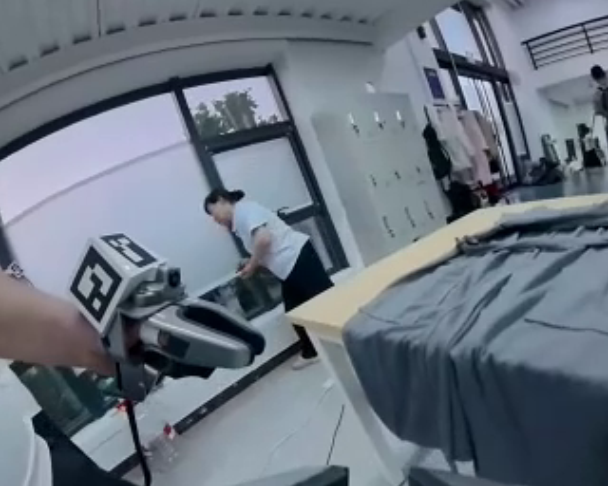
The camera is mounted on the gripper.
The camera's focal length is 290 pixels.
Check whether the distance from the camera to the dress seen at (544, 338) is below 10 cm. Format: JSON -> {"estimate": false}
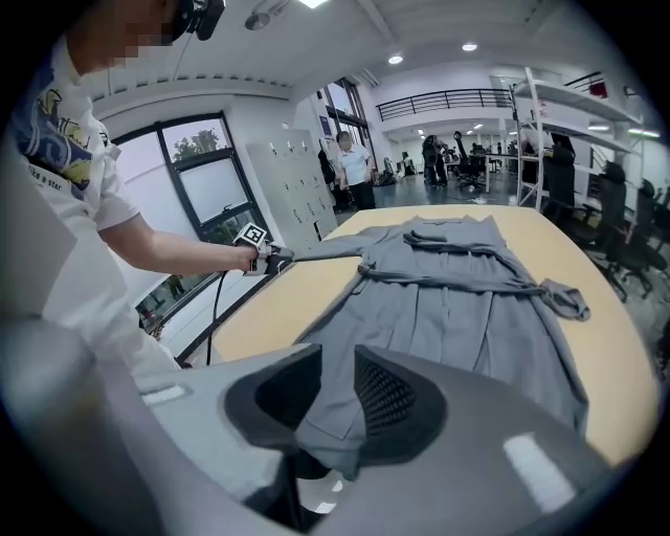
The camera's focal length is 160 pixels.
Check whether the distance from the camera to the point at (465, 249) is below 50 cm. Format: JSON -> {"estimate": true}
